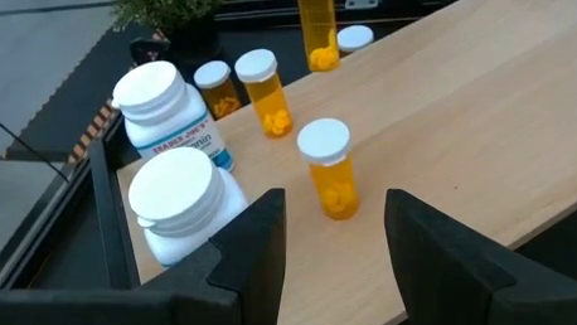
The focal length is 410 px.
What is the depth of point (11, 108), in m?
2.201
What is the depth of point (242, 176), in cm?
28.0
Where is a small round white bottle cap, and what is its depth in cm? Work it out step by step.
Position in the image: (324, 136)
Edge pixels: (297, 142), (349, 142)
Apparent size = 349 - 297 = 52 px
Real size ≈ 2.6 cm
Distance = focal length × real size / apparent size = 410 × 2.6 / 52 = 20.5 cm
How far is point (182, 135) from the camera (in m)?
0.242
